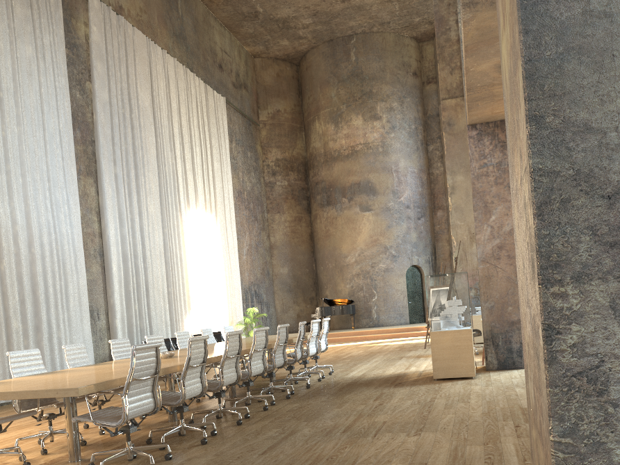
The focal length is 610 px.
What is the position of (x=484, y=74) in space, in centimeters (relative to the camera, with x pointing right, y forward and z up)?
(210, 778, 189)

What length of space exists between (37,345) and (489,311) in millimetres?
7969

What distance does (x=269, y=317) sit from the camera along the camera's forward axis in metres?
23.8

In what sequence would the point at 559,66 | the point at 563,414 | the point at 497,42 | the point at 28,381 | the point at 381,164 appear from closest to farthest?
the point at 563,414 < the point at 559,66 < the point at 28,381 < the point at 497,42 < the point at 381,164

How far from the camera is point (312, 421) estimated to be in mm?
6268

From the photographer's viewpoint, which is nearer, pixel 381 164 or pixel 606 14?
pixel 606 14

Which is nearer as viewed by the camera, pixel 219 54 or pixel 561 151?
pixel 561 151

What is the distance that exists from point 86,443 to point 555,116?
5.51m

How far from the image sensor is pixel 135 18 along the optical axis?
1675 centimetres

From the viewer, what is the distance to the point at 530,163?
2207 mm

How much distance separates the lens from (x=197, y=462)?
15.8 feet

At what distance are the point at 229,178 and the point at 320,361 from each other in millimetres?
9252

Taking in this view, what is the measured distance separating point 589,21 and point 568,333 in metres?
1.06

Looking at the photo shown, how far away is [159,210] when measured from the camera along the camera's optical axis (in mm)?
16117

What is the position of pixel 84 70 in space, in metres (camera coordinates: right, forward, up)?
(-4.98, 14.12, 3.52)

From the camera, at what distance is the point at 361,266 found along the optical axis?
23.7 meters

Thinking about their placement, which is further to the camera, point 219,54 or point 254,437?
point 219,54

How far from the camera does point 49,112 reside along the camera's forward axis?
40.7 ft

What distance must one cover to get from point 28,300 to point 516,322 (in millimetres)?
8453

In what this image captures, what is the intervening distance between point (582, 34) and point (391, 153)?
2222cm

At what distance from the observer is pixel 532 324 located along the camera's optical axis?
248 centimetres

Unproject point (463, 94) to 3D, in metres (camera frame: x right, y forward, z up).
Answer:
(4.07, 17.01, 3.60)

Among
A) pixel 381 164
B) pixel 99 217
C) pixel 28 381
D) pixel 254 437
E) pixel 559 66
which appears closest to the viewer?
pixel 559 66
